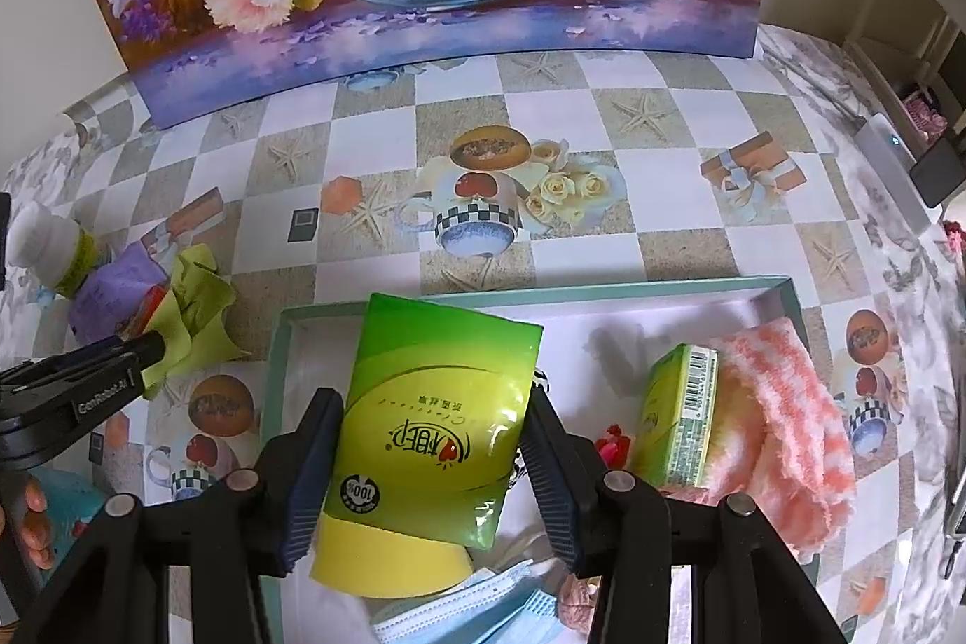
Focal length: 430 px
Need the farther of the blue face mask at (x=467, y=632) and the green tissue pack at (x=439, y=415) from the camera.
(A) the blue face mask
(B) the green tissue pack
A
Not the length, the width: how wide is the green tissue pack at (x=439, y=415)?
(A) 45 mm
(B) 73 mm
A
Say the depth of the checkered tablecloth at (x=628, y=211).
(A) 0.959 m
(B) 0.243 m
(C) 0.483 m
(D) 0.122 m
B
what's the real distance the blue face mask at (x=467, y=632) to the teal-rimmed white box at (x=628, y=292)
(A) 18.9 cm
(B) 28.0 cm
A
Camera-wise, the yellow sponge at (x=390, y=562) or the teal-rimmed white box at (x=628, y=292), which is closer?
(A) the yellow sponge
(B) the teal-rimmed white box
A
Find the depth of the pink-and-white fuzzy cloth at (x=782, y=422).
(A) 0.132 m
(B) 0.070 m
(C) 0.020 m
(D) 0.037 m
A
